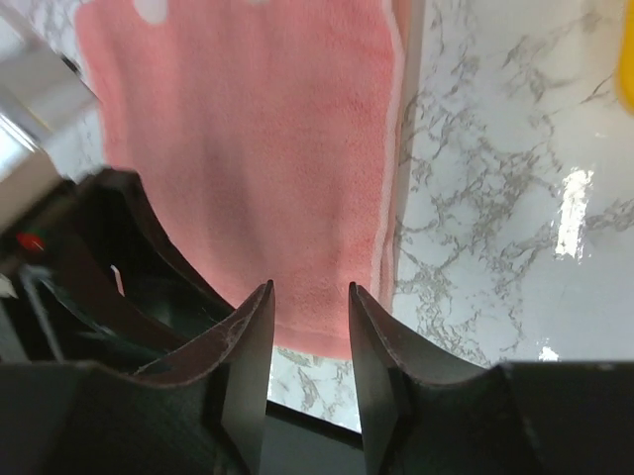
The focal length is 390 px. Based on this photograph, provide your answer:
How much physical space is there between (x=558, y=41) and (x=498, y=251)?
0.321 feet

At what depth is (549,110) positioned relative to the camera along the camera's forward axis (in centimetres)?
17.3

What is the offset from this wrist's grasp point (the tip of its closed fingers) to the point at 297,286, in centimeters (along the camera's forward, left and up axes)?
(10.5, 1.0, -1.1)

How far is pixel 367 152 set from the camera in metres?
0.208

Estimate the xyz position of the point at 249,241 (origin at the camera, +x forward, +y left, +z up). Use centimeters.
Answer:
(27.0, 4.6, -0.2)

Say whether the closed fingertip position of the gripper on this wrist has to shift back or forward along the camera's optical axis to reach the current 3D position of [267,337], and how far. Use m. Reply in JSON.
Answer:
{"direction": "back", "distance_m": 0.025}

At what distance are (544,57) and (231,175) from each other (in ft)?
0.615

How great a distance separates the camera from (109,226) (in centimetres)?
18.4

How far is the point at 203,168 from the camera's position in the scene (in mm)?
273

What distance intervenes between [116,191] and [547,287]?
0.689 feet

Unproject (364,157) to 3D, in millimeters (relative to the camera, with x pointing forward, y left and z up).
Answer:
(209, -26, 44)

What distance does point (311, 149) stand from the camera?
0.228 meters

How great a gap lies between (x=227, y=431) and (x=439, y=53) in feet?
0.623

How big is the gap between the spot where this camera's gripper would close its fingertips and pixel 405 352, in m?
0.070

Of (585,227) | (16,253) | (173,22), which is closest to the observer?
(16,253)

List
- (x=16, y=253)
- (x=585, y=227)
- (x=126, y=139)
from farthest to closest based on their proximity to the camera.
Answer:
(x=126, y=139) → (x=585, y=227) → (x=16, y=253)

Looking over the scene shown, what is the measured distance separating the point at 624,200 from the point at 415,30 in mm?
124

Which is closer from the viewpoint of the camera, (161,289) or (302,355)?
(161,289)

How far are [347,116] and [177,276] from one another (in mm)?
123

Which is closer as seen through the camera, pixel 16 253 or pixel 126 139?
pixel 16 253

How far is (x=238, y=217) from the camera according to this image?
26.8 cm

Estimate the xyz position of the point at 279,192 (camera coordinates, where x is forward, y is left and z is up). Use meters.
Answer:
(0.247, 0.022, 0.029)

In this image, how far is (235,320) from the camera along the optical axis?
0.104 m

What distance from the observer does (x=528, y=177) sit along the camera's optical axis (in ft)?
0.599

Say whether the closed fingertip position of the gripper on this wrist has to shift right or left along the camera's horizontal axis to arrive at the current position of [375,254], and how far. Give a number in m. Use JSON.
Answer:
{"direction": "right", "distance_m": 0.036}

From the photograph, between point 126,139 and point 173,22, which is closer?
point 173,22

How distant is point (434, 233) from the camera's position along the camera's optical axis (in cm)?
20.9
